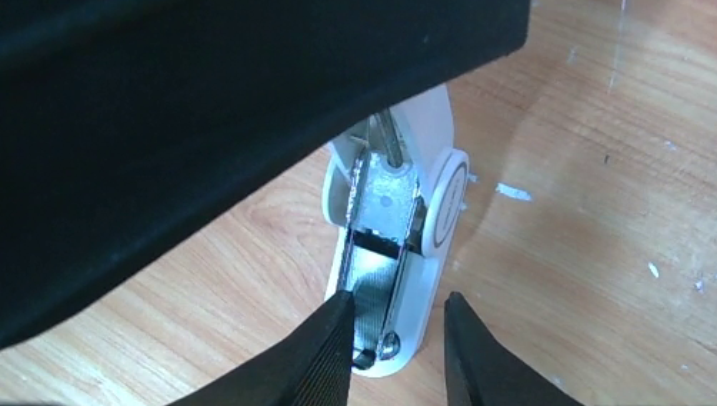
1. Is the surface at [89, 183] or the surface at [373, 208] the nearer one?
the surface at [89, 183]
2. How far into the scene is the surface at [672, 383], counting from the camera?
14.1 centimetres
3. I'd like the distance from the camera to the surface at [109, 350].
20.8 centimetres
